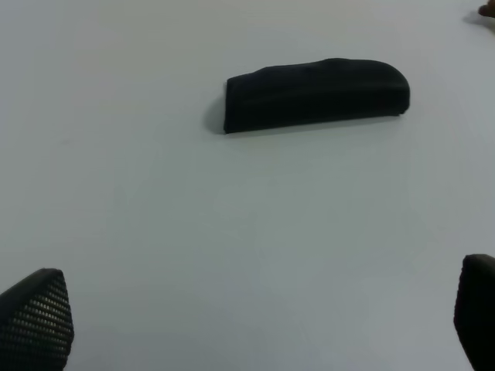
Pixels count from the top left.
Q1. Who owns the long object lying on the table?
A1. Can't tell from a photo

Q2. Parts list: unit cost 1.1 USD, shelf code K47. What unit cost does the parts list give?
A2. 1.1 USD

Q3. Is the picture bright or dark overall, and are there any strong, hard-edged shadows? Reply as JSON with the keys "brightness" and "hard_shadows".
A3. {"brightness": "bright", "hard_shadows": false}

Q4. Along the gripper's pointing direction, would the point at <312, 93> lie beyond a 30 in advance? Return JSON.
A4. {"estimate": false}

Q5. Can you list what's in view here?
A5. A black elongated object, two dark gripper fingertips, a small brown thing at the top right corner, a pale surface

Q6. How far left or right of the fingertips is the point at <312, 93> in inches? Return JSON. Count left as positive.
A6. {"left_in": -2.3}

